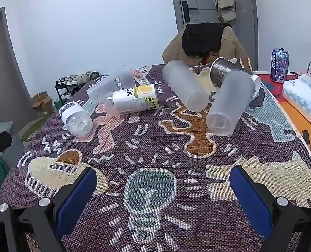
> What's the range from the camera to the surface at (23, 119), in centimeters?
219.7 centimeters
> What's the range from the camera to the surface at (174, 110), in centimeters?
40.5 centimeters
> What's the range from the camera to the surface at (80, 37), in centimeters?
171.7 centimeters
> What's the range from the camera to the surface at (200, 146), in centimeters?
29.5 centimeters
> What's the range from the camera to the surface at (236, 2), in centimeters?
123.1 centimeters
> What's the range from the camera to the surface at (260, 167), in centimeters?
22.4 centimeters
